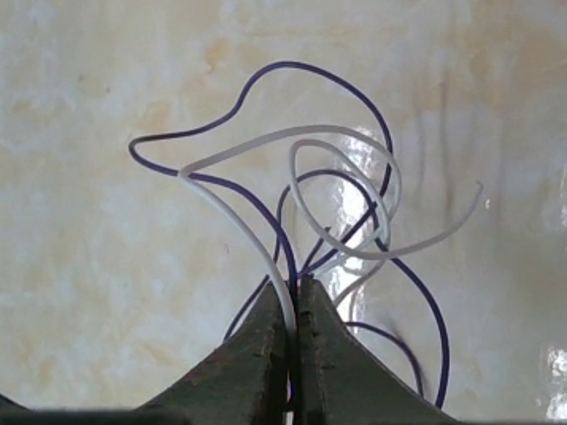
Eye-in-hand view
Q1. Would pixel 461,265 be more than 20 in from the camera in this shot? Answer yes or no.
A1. No

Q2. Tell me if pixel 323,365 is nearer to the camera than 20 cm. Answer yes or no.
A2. Yes

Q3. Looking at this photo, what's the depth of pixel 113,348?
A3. 32.5 cm

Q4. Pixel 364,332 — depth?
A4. 23.3 cm

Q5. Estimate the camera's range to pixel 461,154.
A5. 20.7 cm

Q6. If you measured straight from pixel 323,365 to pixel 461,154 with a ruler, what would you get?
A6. 13.2 cm

